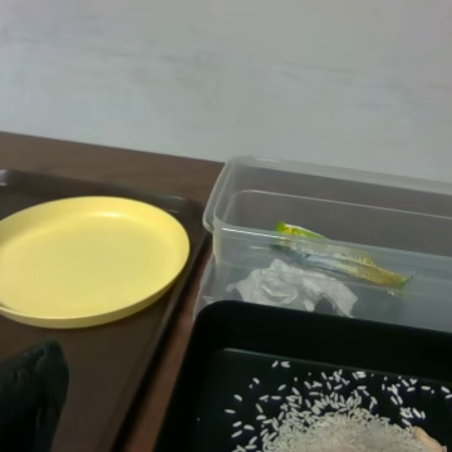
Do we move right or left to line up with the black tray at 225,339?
left

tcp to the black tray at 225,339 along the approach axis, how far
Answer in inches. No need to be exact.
It's 7 in.

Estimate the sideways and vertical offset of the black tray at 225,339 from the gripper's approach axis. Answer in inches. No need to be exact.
The gripper should go 1 in to the left and 5 in down.

